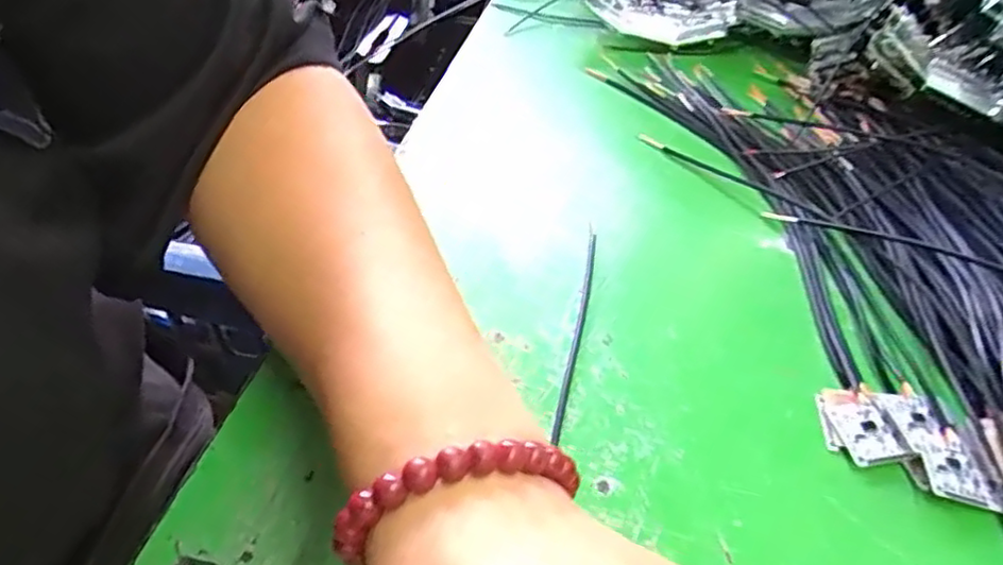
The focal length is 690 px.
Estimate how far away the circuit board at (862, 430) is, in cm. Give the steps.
Opposite edges: (822, 402), (914, 453)
True span ≈ 3.9 cm
Span in pixels = √((914 − 822)² + (453 − 402)²) = 105 px
Depth = focal length × true span / span in pixels = 690 × 3.9 / 105 = 25.6 cm
